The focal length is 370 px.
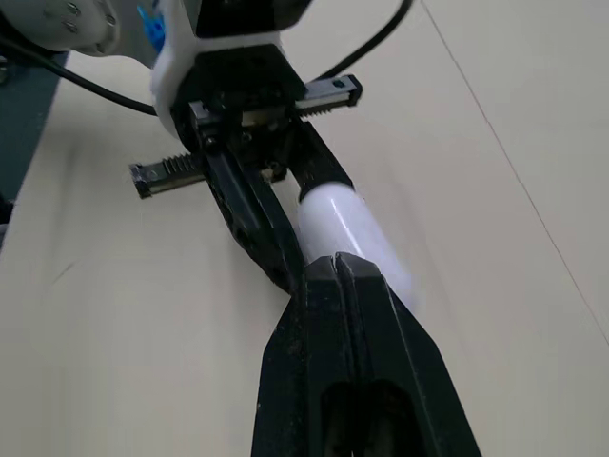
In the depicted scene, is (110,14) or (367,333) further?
(110,14)

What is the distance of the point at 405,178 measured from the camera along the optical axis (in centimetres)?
30.2

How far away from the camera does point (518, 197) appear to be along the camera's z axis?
0.309 m

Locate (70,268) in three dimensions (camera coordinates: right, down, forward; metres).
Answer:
(-0.148, 0.024, 0.232)

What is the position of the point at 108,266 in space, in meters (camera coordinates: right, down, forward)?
(-0.126, 0.023, 0.235)

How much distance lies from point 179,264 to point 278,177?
10.8 centimetres

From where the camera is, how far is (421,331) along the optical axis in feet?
0.226

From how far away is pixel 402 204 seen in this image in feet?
0.947

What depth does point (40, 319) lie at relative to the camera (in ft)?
0.705

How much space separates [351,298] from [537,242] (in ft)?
0.908

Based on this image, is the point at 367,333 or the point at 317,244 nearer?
the point at 367,333

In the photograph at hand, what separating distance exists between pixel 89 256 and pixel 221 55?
0.552 feet

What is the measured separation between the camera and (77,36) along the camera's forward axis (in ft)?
0.621

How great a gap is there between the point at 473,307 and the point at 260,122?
19.5 centimetres

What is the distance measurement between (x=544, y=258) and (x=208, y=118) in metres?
0.269

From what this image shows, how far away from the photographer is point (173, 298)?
22.9 cm

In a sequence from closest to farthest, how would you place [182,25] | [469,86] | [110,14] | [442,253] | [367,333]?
[367,333] → [182,25] → [110,14] → [442,253] → [469,86]

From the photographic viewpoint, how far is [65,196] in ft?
0.840

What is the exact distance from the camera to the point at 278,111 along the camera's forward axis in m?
0.142

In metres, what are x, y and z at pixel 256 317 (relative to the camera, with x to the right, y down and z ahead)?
(-0.031, 0.053, 0.229)

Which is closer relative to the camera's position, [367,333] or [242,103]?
[367,333]

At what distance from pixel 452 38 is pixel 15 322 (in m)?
0.470

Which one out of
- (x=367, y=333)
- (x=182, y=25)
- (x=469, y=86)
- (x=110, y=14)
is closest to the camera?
(x=367, y=333)
